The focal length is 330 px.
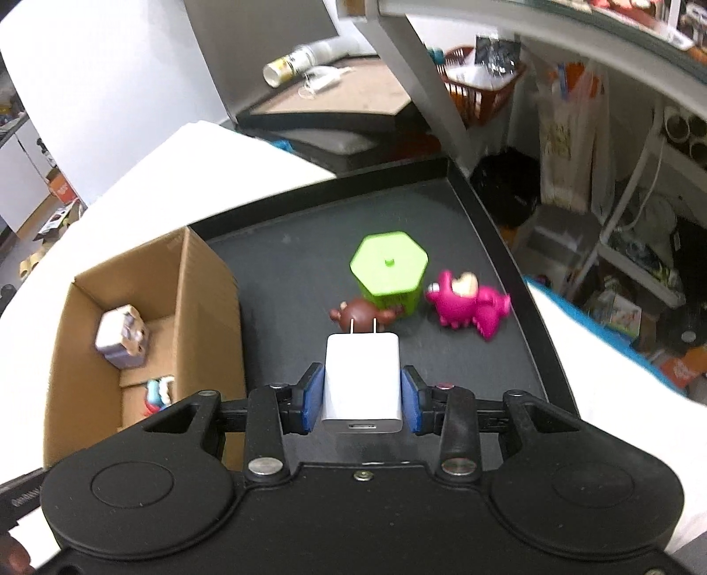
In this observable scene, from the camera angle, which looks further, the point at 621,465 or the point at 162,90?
the point at 162,90

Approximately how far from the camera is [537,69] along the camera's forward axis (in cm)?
45.1

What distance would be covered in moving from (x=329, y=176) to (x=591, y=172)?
1.405 ft

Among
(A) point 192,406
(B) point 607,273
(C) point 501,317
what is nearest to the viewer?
(A) point 192,406

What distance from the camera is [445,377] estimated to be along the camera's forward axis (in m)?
0.23

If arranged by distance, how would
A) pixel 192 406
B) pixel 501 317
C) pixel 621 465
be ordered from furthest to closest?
pixel 501 317 → pixel 192 406 → pixel 621 465

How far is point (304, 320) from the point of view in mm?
274

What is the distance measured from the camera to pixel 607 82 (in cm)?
31.3

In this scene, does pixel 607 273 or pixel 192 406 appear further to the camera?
pixel 607 273

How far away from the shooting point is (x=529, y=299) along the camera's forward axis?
0.746 feet

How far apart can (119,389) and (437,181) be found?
393 millimetres

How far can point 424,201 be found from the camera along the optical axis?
325mm

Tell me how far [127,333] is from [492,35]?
722 mm

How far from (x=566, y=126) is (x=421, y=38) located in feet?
1.43

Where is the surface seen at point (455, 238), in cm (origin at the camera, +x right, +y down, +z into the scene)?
(8.6, -5.0, 29.8)

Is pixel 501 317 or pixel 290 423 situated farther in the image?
pixel 501 317

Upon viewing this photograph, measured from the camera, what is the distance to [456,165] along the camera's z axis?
12.10 inches

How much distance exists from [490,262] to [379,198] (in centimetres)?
13.2

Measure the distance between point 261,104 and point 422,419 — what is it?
2.218 feet

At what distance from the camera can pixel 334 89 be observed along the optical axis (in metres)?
0.61

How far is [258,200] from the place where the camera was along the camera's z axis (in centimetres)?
31.6

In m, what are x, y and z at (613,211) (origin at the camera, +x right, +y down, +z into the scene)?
(0.435, -0.142, 0.442)

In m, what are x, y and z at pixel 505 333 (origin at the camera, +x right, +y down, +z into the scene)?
(0.113, 0.033, 0.246)
